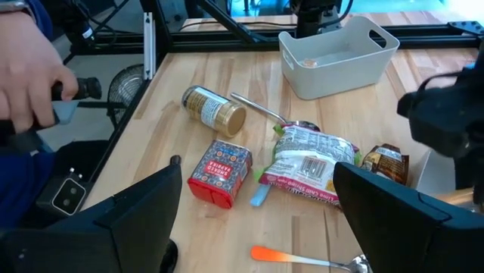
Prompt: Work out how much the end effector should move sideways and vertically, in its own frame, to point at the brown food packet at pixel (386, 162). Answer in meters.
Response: 0.195 m to the right, then 0.103 m down.

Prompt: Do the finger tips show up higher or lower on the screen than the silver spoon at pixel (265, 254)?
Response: Higher.

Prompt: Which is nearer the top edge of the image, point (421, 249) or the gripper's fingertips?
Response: The gripper's fingertips.

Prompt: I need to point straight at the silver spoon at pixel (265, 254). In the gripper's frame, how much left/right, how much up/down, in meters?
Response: 0.020 m to the right, then 0.192 m down.

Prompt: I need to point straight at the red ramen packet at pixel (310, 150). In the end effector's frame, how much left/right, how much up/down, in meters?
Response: 0.083 m to the right, then 0.081 m down.

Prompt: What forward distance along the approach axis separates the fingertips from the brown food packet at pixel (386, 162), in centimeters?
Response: 21.4 cm.

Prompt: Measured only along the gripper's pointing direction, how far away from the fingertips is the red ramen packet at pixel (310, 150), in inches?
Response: 8.2 in.

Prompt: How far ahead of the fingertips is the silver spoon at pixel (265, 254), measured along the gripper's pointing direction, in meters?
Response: 0.139 m.

